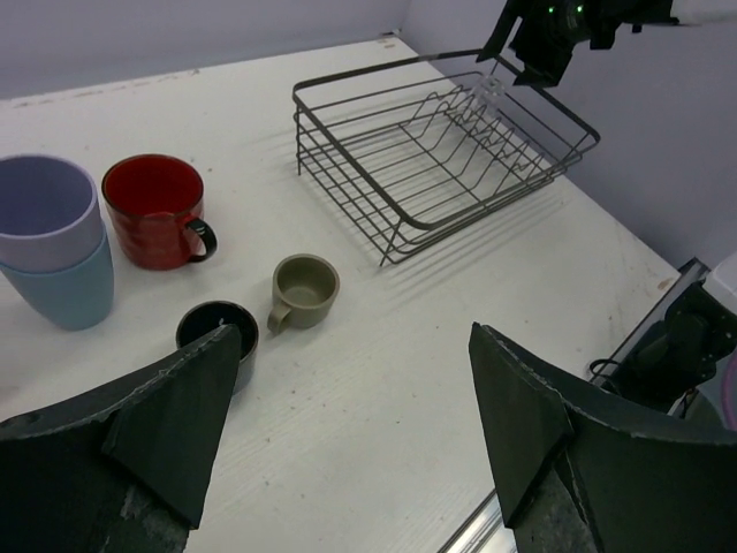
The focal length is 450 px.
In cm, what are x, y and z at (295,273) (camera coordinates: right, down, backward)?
(-8.4, -0.7, -47.2)

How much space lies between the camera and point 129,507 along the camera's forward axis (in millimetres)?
81

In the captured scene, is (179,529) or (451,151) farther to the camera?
(451,151)

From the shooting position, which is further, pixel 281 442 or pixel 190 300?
pixel 190 300

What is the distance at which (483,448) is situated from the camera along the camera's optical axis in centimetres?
44.7

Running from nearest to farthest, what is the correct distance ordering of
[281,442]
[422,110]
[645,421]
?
[645,421]
[281,442]
[422,110]

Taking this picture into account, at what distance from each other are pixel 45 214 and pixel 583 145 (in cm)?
77.9

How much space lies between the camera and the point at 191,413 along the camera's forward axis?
10.7 centimetres

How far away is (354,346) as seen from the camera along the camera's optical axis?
476 mm

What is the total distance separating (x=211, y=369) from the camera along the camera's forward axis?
0.121 m

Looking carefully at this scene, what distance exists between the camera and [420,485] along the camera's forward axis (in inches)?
16.14

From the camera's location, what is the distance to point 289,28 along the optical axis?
763mm

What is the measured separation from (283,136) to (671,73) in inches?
22.60

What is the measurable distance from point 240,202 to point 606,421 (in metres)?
0.532

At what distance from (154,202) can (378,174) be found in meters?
0.301

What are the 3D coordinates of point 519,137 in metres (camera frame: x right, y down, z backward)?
(0.267, -0.264, -0.829)

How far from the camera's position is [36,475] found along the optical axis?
0.190 feet

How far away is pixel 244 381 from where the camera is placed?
405 mm

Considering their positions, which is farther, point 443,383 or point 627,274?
point 627,274

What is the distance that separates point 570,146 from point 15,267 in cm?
73.2

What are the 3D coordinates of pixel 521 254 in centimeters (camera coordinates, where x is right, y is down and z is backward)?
(20.6, -3.7, -63.5)

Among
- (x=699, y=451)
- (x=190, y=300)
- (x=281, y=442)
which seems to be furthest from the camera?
(x=190, y=300)

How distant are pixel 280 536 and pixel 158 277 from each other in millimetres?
276
